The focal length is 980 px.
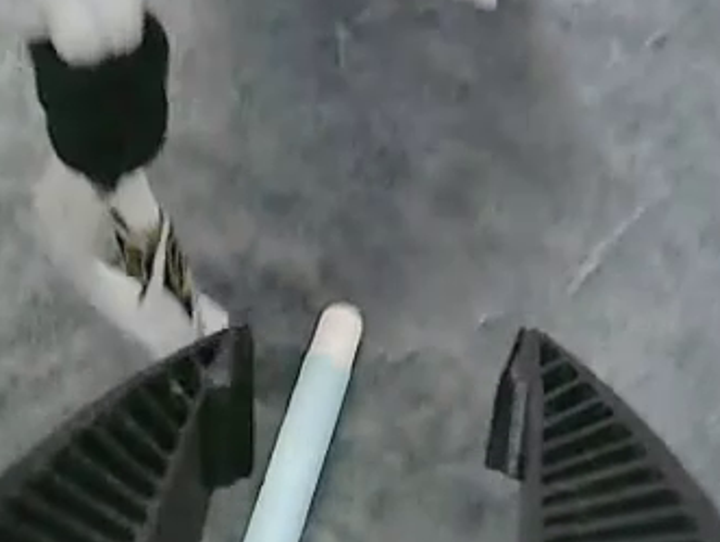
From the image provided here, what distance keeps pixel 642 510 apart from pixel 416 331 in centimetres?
15.9

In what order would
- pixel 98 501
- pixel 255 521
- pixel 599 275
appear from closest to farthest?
pixel 98 501 → pixel 255 521 → pixel 599 275

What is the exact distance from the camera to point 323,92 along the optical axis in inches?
10.85

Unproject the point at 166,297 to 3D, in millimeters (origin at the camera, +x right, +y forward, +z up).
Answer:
(-46, 232, -6)

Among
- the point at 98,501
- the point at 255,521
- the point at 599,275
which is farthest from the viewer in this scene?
the point at 599,275

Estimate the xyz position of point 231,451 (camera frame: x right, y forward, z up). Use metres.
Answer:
(-0.016, 0.123, -0.022)

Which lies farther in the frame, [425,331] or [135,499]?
[425,331]

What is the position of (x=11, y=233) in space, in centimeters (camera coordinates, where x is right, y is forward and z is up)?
(-8.9, 25.0, 0.9)

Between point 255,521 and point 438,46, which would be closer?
point 255,521

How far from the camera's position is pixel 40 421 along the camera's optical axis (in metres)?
0.236

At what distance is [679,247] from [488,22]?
0.283 ft

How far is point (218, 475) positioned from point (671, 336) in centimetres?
17.7

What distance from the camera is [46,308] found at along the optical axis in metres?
0.245

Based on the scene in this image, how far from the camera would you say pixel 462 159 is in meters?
0.275

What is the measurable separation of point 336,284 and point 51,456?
0.524 ft

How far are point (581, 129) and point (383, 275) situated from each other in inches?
3.01

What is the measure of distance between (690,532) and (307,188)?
0.181 metres

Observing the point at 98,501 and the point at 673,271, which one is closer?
the point at 98,501

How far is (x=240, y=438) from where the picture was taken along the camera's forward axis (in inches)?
4.90

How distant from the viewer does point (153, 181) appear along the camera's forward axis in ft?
0.849

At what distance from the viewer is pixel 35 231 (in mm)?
251

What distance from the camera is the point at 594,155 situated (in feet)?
0.927

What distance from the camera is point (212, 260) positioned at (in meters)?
0.254
